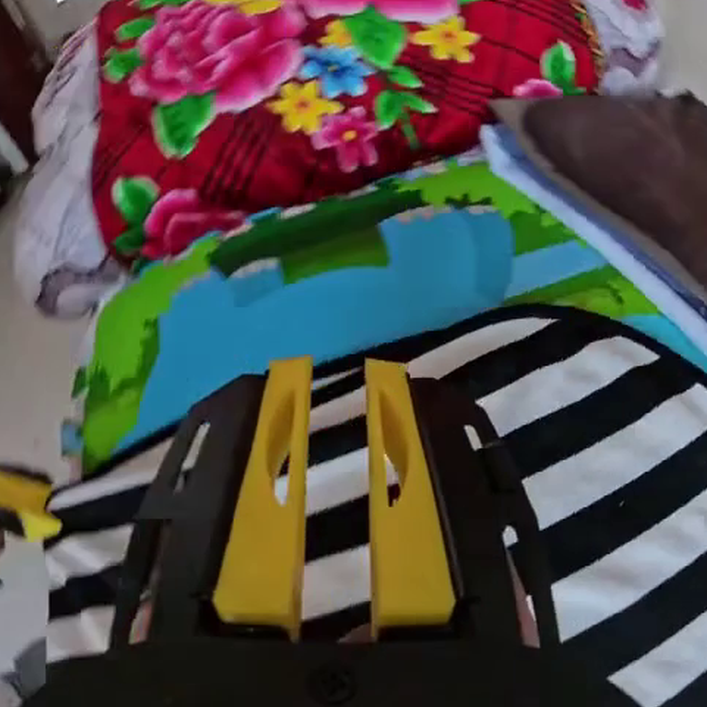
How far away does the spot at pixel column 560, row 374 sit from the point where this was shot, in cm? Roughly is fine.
30 cm

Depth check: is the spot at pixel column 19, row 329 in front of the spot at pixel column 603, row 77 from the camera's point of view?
no

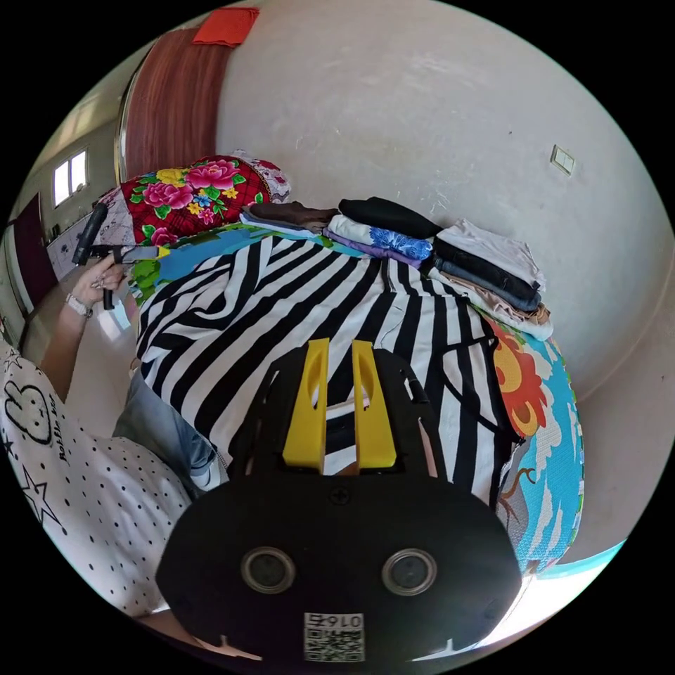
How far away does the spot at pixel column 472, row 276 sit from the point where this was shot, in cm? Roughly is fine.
54 cm

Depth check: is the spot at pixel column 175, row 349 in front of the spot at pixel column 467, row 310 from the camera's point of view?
yes

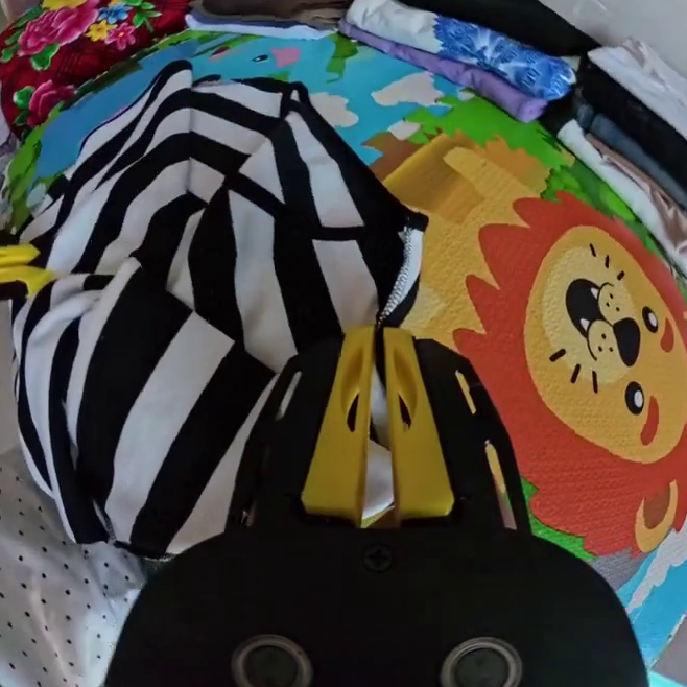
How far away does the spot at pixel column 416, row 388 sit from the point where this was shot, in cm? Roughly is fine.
9 cm

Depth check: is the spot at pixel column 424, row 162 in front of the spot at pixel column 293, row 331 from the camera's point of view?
no

